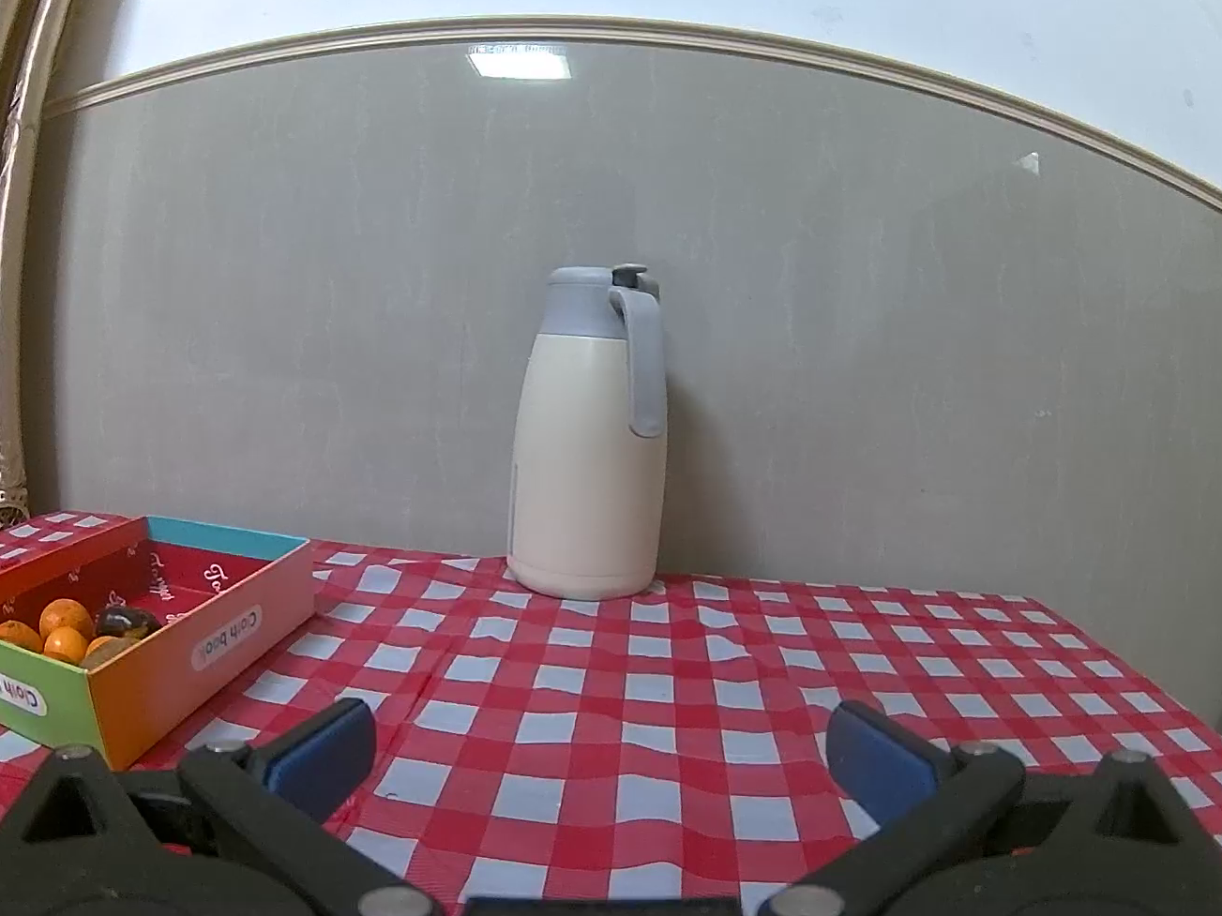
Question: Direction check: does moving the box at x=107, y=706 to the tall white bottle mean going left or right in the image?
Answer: Right

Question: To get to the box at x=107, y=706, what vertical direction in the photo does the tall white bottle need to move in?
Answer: Down

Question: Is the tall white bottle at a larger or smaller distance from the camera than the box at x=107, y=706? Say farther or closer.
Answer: Farther

